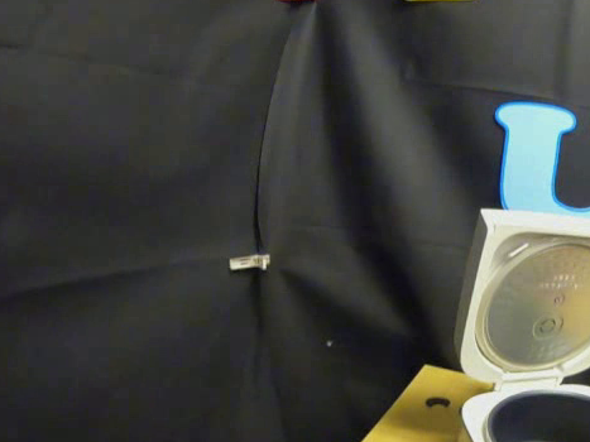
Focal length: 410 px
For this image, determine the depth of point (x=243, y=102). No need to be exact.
863 mm

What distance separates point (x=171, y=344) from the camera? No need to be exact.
745 mm

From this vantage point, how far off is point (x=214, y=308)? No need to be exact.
839 mm

